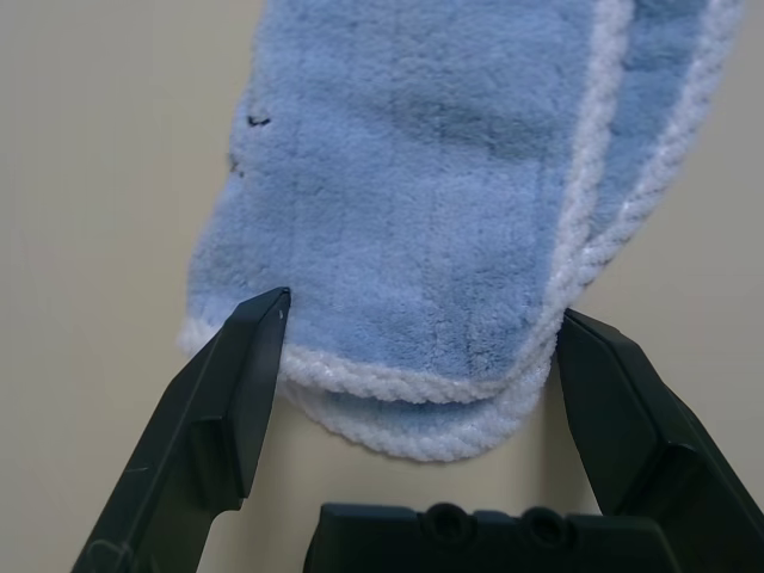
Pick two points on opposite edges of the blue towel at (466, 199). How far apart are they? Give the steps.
True size ≈ 11.5 cm
Endpoints: (231, 131), (621, 244)
Size in the image = √((621 − 231)² + (244 − 131)²) = 406 px
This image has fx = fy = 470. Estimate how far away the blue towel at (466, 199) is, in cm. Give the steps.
Distance from the camera = focal length × true size / size in the image = 470 × 11.5 / 406 = 13.3 cm
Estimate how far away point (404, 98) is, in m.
0.127
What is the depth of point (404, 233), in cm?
12.6
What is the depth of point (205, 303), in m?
0.135
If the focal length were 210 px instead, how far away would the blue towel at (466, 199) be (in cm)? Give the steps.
Distance from the camera = focal length × true size / size in the image = 210 × 11.5 / 406 = 5.9 cm
